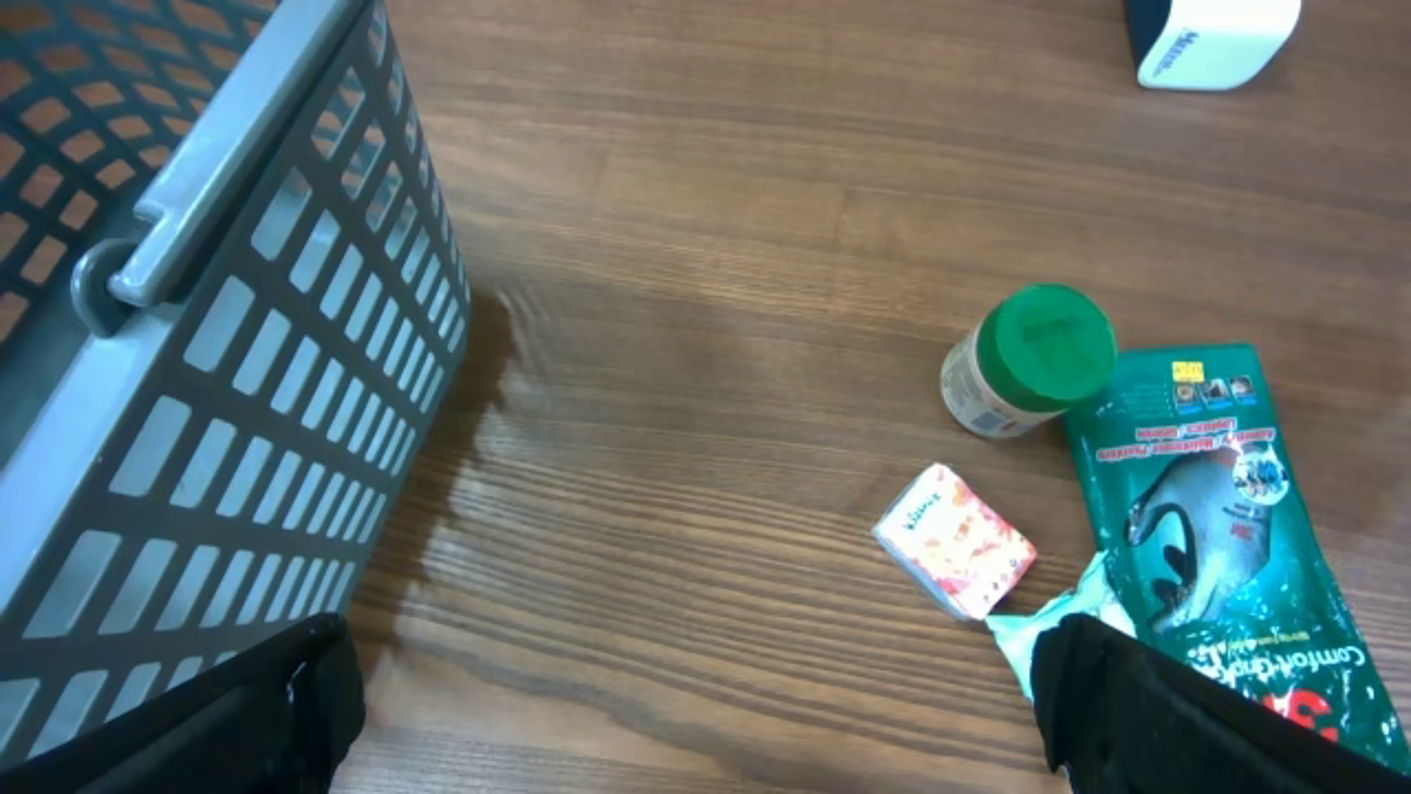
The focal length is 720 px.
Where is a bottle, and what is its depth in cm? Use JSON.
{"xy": [1030, 362], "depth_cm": 36.7}
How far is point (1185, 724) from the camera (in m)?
0.070
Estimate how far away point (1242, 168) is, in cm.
51.0
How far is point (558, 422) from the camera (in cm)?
43.5
